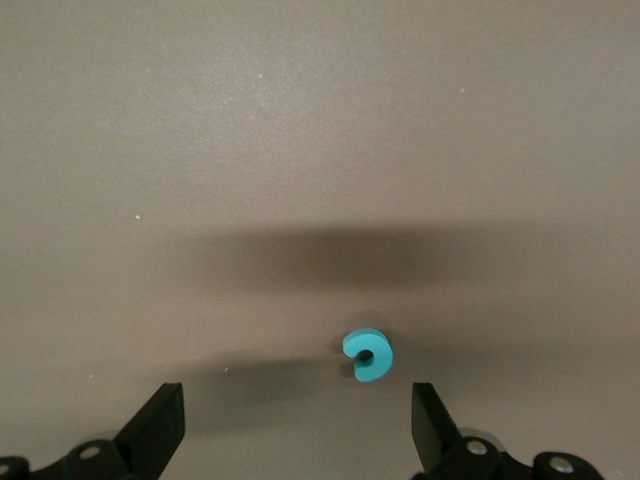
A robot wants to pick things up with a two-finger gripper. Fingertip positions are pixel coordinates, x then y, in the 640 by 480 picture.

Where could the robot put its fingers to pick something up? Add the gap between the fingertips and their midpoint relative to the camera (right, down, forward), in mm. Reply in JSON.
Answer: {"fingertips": [[328, 369], [408, 333]], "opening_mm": 43, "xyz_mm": [22, 53, 191]}

